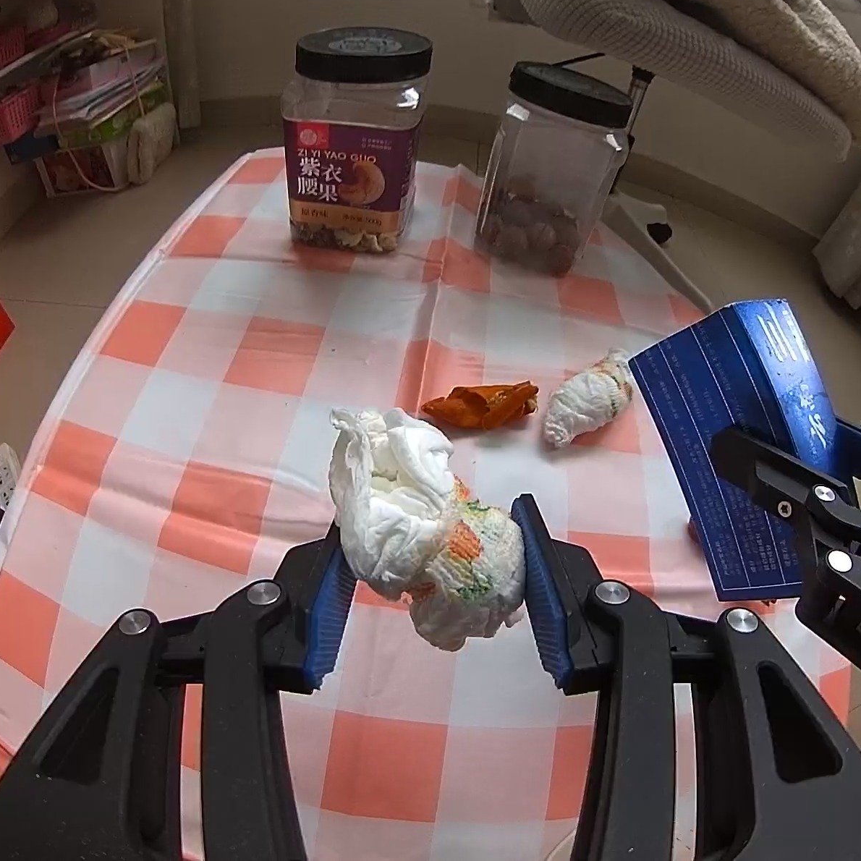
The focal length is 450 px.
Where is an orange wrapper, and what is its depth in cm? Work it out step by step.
Location: (481, 405)
Edge pixels: (423, 411), (536, 403)
Size in the image = sqrt((536 - 423)^2 + (411 - 403)^2) = 113 px
Real size ≈ 6.8 cm
Distance from the camera = focal length * real size / size in the image = 450 * 6.8 / 113 = 27.1 cm
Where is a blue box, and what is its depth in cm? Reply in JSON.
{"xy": [742, 369], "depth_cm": 12.0}
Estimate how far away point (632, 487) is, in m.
0.257
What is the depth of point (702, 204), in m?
1.093
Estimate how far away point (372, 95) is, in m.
0.230
